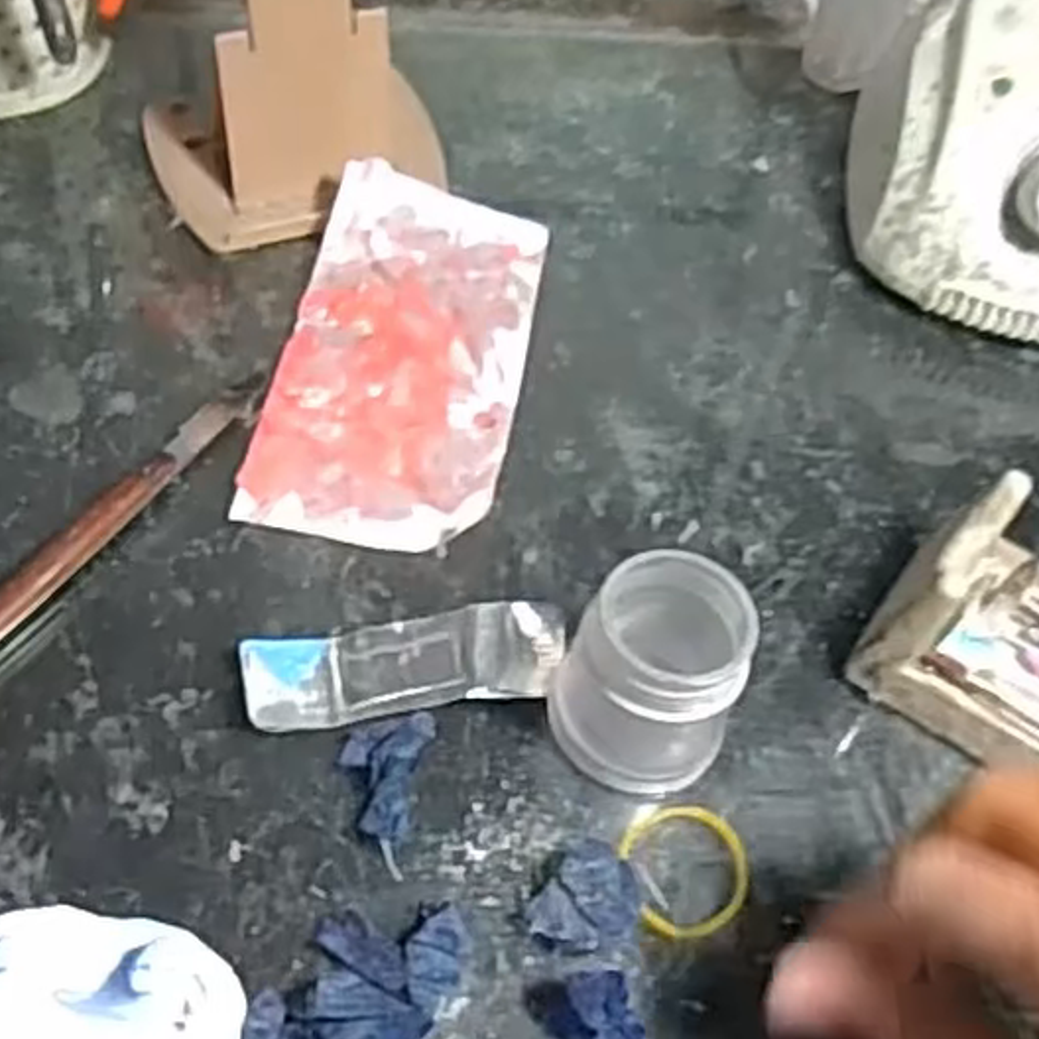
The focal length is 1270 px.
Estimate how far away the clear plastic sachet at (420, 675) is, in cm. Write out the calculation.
Edges: (241, 690), (565, 642)
Actual size: about 8.7 cm
Size in pixels = sqrt((565 - 241)^2 + (690 - 642)^2) = 328 px
Distance from the camera = focal length * actual size / size in pixels = 1270 * 8.7 / 328 = 33.7 cm
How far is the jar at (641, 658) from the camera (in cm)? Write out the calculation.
Edges: (703, 555), (607, 787)
Actual size: about 6.2 cm
Size in pixels = sqrt((703 - 607)^2 + (787 - 555)^2) = 251 px
Distance from the camera = focal length * actual size / size in pixels = 1270 * 6.2 / 251 = 31.4 cm
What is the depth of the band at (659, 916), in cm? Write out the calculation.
Edges: (683, 804), (683, 941)
Actual size: about 3.3 cm
Size in pixels = 941 - 804 = 137 px
Distance from the camera = focal length * actual size / size in pixels = 1270 * 3.3 / 137 = 30.6 cm
